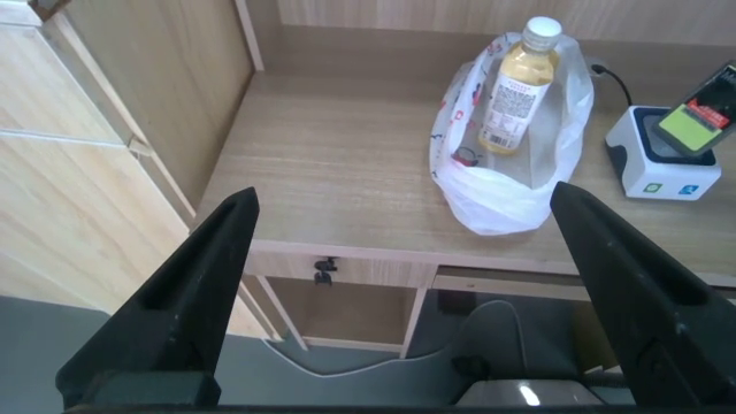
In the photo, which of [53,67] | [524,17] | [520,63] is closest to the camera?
[53,67]

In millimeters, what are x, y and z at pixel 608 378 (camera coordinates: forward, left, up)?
(1028, -660, -442)

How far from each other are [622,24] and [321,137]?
0.563 meters

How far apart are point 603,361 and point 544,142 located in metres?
0.679

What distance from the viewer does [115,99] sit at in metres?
0.364

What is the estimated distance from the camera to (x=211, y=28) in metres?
0.501

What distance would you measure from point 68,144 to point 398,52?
50.1 cm

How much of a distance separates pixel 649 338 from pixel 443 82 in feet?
1.941

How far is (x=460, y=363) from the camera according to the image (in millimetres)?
1027

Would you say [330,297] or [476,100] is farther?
[330,297]

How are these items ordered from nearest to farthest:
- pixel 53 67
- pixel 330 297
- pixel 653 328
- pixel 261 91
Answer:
pixel 653 328
pixel 53 67
pixel 261 91
pixel 330 297

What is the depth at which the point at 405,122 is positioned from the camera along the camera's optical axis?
567mm

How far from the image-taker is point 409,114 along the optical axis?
57.7 cm

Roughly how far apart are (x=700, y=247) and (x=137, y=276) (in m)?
0.881

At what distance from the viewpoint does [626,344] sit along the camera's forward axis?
92 millimetres

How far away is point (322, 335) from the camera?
0.972 m

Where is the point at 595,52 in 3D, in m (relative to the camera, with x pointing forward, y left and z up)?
(0.668, -0.406, 0.286)

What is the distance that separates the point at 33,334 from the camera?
3.579 feet

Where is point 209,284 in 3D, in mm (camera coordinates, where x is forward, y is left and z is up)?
(92, 37, -17)

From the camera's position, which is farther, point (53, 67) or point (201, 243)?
point (53, 67)

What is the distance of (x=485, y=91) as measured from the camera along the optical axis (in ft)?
1.676

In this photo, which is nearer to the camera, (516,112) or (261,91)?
(516,112)

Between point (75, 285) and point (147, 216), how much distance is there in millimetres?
510
